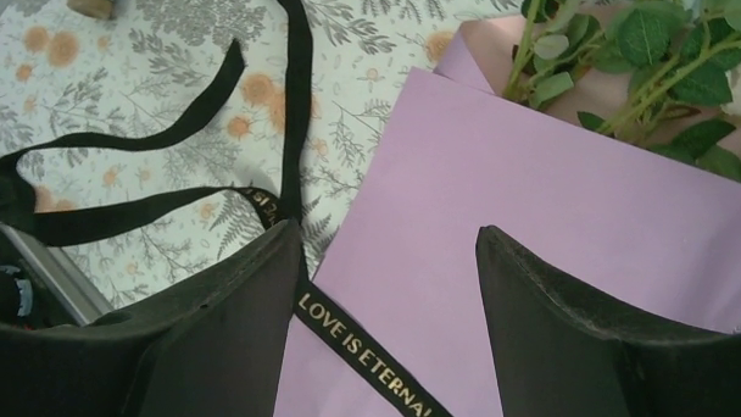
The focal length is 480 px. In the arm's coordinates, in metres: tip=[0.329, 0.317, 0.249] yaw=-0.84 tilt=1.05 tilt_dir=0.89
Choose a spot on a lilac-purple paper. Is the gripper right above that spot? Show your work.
Lilac-purple paper: pixel (678, 240)
Where the gripper would land: (463, 243)
Offset right in the picture: about 0.130 m
Offset up in the picture: about 0.001 m
Picture right, in the arm's axes = (cos(yaw), sin(yaw)) = (cos(-0.84), sin(-0.84)) = (0.667, -0.745)
Picture up, in the arm's axes = (-sin(yaw), cos(yaw)) = (0.745, 0.667)
Move = offset right * picture right + offset up * picture up = 0.130 * (0.667, -0.745) + 0.001 * (0.745, 0.667) = (0.087, -0.096) m
Goal = tip + move = (0.329, 0.317) + (0.087, -0.096) = (0.416, 0.221) m
Distance to move = sqrt(0.087^2 + (-0.096)^2) = 0.130 m
Lined up (within 0.02 m)? 0.130 >= 0.02, so no
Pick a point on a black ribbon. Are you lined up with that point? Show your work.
Black ribbon: pixel (356, 344)
Where the gripper would land: (463, 243)
Offset right in the picture: about -0.077 m
Offset up in the picture: about -0.072 m
Picture right, in the arm's axes = (cos(yaw), sin(yaw)) = (cos(-0.84), sin(-0.84)) = (0.667, -0.745)
Picture up, in the arm's axes = (-sin(yaw), cos(yaw)) = (0.745, 0.667)
Move = offset right * picture right + offset up * picture up = -0.077 * (0.667, -0.745) + (-0.072) * (0.745, 0.667) = (-0.105, 0.009) m
Goal = tip + move = (0.329, 0.317) + (-0.105, 0.009) = (0.224, 0.326) m
Distance to move = sqrt((-0.105)^2 + 0.009^2) = 0.105 m
Lined up (within 0.02 m)? 0.105 >= 0.02, so no
